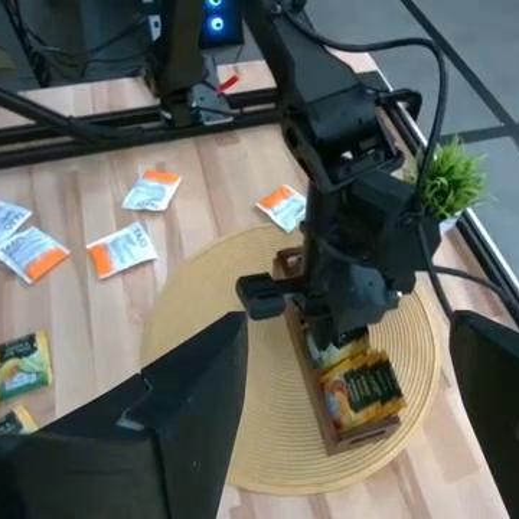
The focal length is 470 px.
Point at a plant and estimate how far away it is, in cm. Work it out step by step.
Location: (456, 178)
Opposite edges: (451, 140), (456, 214)
Size in pixels = √((456 − 451)² + (214 − 140)²) = 74 px
True size ≈ 9.6 cm
Depth = focal length × true size ÷ size in pixels = 470 × 9.6 ÷ 74 = 61.0 cm
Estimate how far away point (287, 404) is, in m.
0.55
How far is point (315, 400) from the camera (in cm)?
53.0
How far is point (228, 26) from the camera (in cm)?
223.2
